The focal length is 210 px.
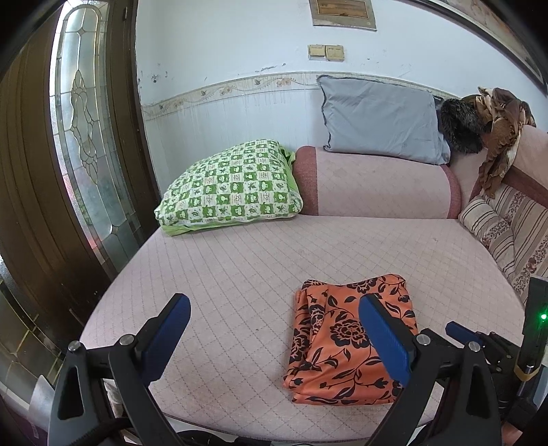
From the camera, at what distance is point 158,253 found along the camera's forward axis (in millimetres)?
642

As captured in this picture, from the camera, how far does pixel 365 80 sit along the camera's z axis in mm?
683

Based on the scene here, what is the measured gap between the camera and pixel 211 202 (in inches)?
26.27

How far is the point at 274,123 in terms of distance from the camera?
945 millimetres

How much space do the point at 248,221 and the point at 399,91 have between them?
2.951 feet

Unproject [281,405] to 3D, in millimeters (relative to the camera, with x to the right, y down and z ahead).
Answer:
(14, 275, 257)

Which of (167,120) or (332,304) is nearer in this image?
(332,304)

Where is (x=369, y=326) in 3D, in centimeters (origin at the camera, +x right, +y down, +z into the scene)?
(5.1, 4.8, 9.6)

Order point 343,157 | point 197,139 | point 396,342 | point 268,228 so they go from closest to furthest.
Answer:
point 396,342 < point 268,228 < point 343,157 < point 197,139

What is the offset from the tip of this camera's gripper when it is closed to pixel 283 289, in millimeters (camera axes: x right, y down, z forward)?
(25, 91, 353)

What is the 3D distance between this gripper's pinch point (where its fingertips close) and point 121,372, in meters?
0.10

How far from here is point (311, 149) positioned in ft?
2.95

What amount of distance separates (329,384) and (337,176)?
71.3cm

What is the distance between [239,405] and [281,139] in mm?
1057

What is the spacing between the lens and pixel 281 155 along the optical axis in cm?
82.3

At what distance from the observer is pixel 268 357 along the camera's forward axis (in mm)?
335

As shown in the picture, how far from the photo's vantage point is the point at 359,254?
57.2 centimetres

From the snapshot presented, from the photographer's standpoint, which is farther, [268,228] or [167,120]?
[167,120]

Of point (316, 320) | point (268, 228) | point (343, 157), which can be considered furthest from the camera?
point (343, 157)

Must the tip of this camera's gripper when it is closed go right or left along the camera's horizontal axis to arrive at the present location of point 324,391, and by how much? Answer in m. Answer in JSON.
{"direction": "right", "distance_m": 0.073}

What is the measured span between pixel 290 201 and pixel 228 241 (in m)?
0.25

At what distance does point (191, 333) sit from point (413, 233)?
29.78 inches

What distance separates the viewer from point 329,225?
2.355 feet

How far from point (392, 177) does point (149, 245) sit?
98.3cm

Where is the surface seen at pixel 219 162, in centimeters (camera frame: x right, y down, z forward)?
(-20.2, -27.4, 74.2)

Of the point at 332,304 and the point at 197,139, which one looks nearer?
the point at 332,304

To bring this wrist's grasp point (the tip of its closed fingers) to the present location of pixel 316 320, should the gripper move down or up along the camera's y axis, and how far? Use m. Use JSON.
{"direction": "down", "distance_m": 0.111}
